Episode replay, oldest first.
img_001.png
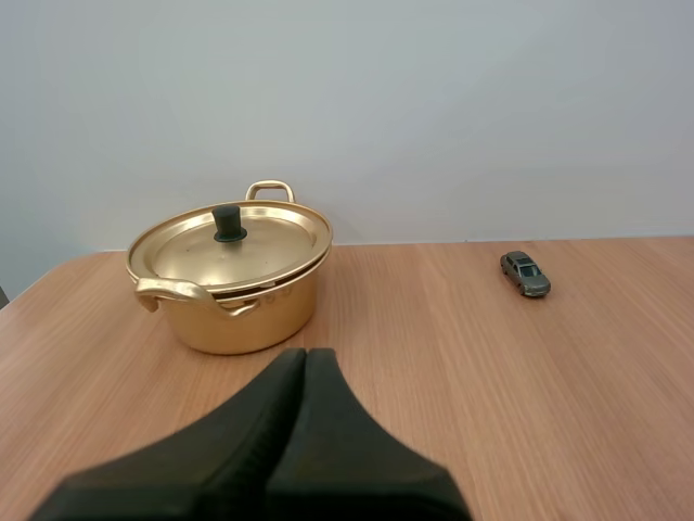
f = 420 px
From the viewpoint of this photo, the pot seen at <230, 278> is 12 inches away.
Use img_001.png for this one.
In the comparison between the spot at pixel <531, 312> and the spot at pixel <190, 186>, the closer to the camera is the spot at pixel <531, 312>.
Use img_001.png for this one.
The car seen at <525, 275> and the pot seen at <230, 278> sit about 11 inches from each other.
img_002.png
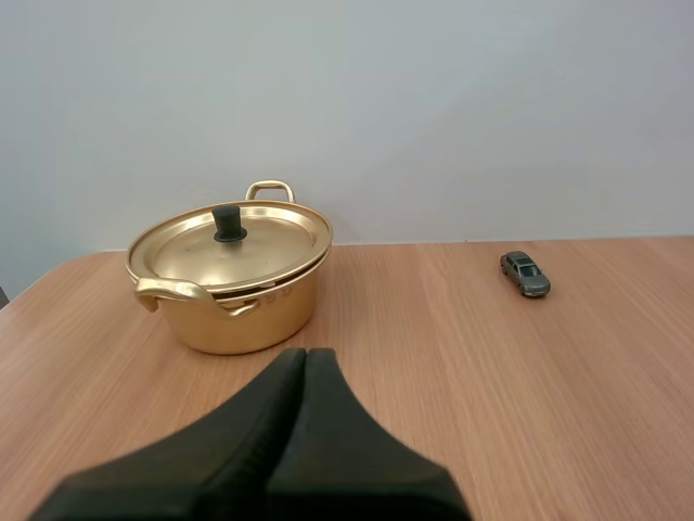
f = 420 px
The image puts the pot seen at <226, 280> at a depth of 12 inches.
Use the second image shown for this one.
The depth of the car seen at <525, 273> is 16 inches.
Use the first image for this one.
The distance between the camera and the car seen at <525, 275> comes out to 16 inches.
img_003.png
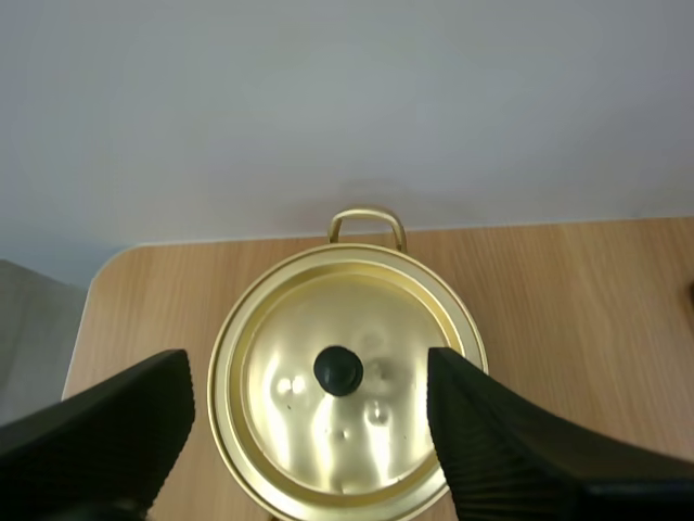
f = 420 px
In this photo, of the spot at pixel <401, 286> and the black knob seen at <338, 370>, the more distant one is the spot at pixel <401, 286>.
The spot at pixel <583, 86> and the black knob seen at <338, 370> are 8 inches apart.
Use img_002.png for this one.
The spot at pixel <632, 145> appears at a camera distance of 18 inches.
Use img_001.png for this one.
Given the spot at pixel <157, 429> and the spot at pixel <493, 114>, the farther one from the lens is the spot at pixel <493, 114>.
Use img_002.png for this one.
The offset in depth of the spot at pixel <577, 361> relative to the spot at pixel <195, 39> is -3 inches.
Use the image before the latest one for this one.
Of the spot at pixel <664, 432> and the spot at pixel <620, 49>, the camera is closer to the spot at pixel <664, 432>.
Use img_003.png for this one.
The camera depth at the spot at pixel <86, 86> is 8 inches.
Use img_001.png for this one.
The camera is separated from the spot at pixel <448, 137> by 18 inches.
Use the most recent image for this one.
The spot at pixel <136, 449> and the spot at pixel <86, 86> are 8 inches apart.
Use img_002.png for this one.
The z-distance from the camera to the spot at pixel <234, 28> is 16 inches.
